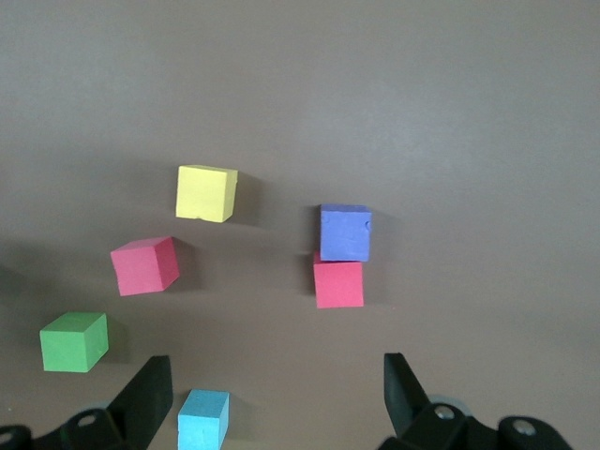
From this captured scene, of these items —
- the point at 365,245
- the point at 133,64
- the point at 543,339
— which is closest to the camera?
the point at 365,245

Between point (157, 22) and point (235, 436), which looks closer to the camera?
point (157, 22)

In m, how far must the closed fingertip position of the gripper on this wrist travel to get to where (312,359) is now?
0.40

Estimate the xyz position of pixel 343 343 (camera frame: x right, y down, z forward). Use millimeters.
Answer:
(60, 171, 528)

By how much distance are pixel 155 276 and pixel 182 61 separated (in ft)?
0.91

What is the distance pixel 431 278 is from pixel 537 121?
0.798 ft

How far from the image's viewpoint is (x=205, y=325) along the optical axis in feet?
1.75

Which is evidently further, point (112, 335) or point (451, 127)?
point (112, 335)

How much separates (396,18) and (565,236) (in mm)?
363

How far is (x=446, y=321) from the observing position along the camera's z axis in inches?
20.22

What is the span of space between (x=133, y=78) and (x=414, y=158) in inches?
15.11

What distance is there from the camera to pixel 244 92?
1.539 ft

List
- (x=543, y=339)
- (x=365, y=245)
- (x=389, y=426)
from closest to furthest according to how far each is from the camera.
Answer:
1. (x=365, y=245)
2. (x=543, y=339)
3. (x=389, y=426)

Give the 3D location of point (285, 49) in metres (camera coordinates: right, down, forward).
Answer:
(-0.021, -0.224, 0.456)

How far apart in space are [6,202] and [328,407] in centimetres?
55.9

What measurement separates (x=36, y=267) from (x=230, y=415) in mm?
366

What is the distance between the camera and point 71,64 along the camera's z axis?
0.47 m

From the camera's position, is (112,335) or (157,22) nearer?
(157,22)

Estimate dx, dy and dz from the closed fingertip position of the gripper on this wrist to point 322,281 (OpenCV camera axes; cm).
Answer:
(3.5, 0.9, 28.6)

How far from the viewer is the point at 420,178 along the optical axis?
18.82 inches

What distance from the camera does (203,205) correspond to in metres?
0.44

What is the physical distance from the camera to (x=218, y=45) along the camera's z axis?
46.0cm

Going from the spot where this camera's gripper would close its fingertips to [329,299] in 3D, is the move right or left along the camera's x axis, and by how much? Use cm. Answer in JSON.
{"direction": "right", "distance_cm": 4.5}

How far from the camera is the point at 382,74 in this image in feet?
1.50

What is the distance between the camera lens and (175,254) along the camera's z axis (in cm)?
51.5

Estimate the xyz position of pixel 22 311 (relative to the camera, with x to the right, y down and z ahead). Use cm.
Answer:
(-42.4, 12.9, 54.5)

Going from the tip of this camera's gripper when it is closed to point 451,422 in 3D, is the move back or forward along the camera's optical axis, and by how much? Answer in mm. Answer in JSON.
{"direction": "back", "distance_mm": 64}
